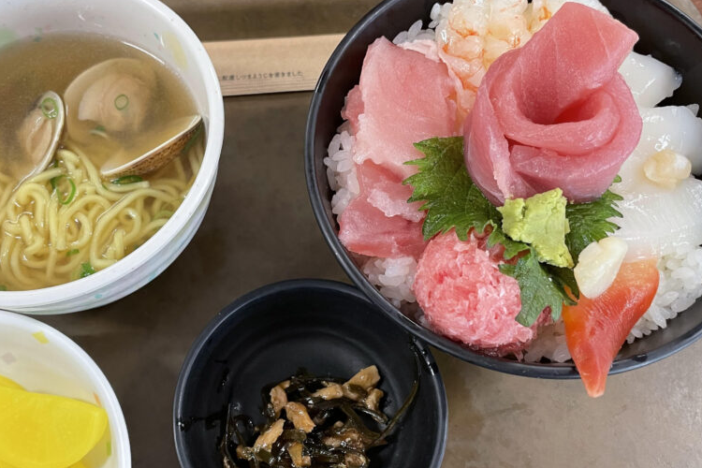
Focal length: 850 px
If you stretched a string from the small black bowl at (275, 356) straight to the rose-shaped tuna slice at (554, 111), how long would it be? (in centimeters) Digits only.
14.3
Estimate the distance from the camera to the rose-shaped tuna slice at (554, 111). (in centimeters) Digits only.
29.2
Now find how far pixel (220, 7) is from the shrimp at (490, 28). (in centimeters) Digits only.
13.1
